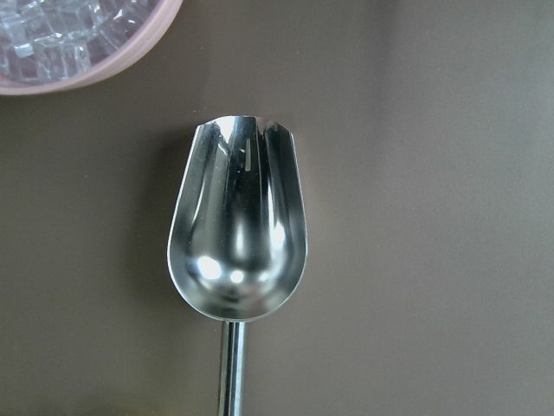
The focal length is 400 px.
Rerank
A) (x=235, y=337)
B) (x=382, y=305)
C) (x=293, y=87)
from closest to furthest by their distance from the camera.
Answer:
(x=235, y=337), (x=293, y=87), (x=382, y=305)

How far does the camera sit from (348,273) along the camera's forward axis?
322 mm

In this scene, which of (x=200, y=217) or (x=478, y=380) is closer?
(x=200, y=217)

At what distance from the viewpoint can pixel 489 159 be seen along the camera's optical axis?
0.309 m

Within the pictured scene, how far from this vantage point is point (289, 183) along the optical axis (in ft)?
0.943

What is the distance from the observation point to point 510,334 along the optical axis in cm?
32.6

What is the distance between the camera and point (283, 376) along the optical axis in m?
0.334

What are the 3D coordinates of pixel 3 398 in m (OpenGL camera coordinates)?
(-0.235, -0.164, -0.340)

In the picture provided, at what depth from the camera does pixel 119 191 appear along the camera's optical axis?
12.44 inches

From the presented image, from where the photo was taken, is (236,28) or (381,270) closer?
(236,28)

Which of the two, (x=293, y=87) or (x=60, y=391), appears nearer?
(x=293, y=87)

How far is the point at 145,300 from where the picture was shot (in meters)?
0.327

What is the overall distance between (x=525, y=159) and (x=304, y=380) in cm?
24.9

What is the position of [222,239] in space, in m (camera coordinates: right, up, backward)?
(-0.042, -0.024, -0.296)

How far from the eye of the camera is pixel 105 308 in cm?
32.9

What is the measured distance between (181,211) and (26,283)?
0.510 ft

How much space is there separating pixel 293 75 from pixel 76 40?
0.147 m

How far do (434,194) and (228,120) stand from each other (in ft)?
0.554

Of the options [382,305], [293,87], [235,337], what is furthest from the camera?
[382,305]

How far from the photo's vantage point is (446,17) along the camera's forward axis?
11.65 inches

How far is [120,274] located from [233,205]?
113mm

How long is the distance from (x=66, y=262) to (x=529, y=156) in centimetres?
37.5

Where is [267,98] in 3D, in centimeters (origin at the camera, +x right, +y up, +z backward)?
(-0.8, 8.3, -30.5)
